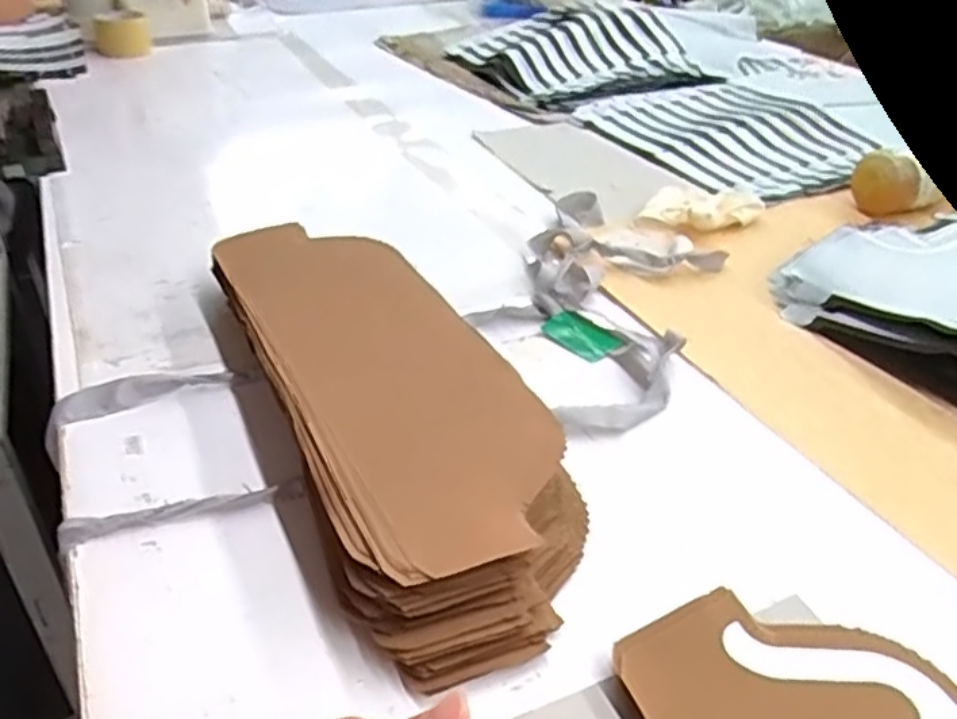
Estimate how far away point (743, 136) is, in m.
1.035
